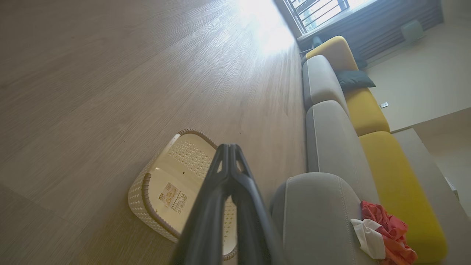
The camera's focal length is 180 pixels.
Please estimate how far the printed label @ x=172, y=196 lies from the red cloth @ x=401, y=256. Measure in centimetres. 69 centimetres
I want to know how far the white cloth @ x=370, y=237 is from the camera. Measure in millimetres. 513 millimetres
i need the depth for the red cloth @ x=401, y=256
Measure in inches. 19 inches
